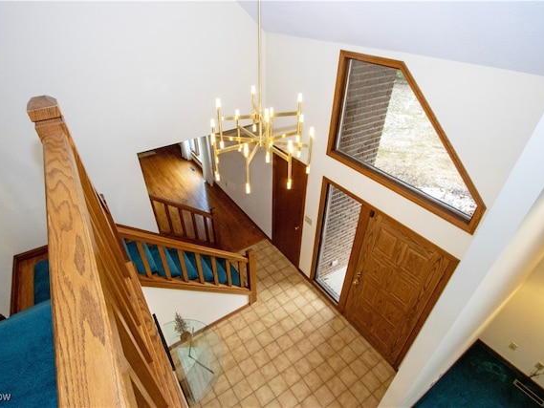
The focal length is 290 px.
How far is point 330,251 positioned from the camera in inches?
170

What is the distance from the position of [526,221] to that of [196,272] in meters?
3.12

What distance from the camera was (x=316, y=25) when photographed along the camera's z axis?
267 cm

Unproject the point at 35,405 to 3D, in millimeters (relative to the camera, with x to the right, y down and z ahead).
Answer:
(-940, 803, 1129)

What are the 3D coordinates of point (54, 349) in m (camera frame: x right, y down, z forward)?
(-0.35, 0.23, 0.45)

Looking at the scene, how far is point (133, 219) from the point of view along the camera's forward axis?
362 centimetres

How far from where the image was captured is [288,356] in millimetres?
3583

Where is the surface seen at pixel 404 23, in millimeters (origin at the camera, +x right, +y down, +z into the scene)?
(879, -1197, 1949)

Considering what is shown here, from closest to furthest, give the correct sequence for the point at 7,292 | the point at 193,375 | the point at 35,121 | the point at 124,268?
the point at 35,121 < the point at 124,268 < the point at 7,292 < the point at 193,375

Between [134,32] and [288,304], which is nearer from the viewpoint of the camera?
[134,32]

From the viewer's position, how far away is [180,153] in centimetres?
823

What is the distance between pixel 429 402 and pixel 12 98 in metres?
5.12

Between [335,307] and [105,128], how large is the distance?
3.67 metres

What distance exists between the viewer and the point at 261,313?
4076 mm

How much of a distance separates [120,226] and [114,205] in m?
0.52

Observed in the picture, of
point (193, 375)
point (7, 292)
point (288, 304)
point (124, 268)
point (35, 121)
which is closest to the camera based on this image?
point (35, 121)

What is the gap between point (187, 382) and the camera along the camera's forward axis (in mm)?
3124

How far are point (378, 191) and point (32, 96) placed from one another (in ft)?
10.8

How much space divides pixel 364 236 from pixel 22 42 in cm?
365

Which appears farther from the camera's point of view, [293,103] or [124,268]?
[293,103]

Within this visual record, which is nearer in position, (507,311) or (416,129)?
(416,129)

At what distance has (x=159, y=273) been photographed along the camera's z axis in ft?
10.6

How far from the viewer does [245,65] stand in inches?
141
